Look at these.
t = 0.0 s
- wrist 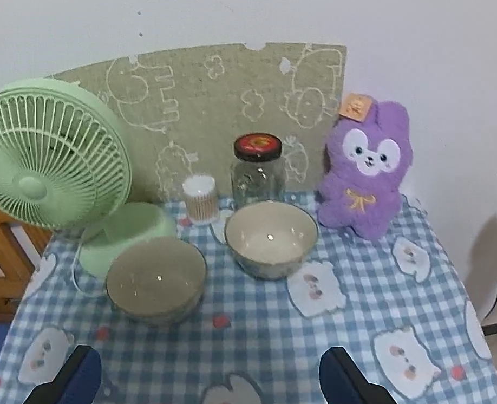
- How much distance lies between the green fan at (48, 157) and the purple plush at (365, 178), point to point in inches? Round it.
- About 16 in
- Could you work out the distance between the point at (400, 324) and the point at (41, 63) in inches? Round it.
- About 26 in
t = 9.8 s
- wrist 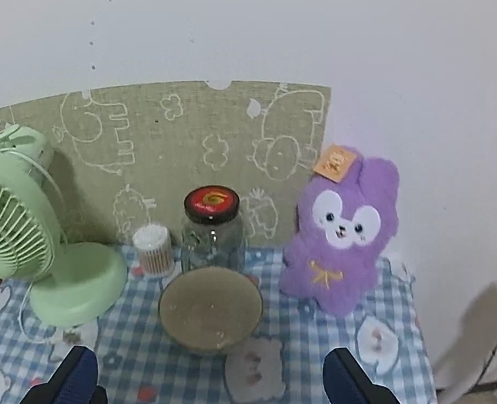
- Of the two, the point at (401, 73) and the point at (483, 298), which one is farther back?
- The point at (483, 298)
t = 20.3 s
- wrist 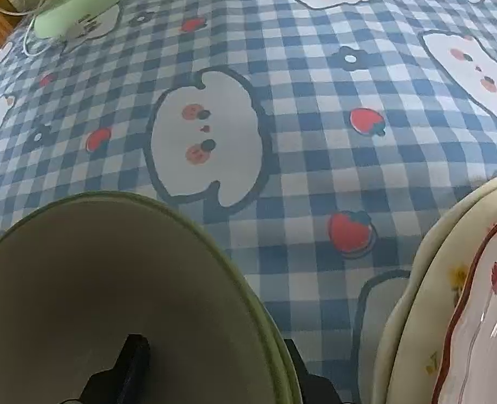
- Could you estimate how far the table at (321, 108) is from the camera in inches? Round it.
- About 8 in
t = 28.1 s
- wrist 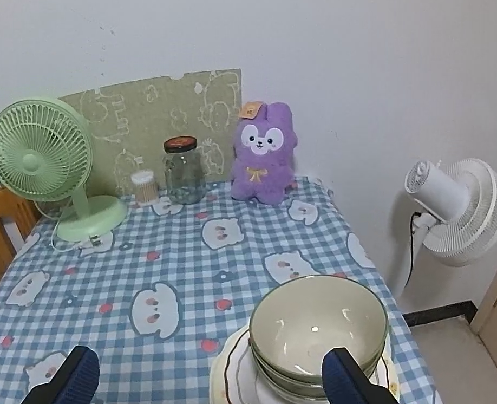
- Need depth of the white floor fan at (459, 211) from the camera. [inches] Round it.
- About 27 in
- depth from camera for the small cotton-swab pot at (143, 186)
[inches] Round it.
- About 28 in
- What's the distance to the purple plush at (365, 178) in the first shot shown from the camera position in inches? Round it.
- About 19 in
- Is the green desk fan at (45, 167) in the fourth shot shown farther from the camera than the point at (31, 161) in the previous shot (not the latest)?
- Yes
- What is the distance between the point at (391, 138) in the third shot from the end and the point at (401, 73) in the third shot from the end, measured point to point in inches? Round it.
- About 4 in
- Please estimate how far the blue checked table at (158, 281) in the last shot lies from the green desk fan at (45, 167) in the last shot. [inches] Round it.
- About 11 in
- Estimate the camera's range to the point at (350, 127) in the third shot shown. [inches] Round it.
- About 8 in
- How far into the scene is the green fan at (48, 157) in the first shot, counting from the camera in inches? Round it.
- About 11 in
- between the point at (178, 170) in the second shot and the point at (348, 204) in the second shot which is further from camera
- The point at (178, 170) in the second shot
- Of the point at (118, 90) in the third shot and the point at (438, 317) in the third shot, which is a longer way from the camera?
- The point at (118, 90) in the third shot
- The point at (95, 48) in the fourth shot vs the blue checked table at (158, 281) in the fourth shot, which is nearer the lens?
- The blue checked table at (158, 281) in the fourth shot
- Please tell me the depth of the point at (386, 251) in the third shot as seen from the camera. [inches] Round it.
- About 6 in
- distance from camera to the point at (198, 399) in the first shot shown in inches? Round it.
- About 13 in
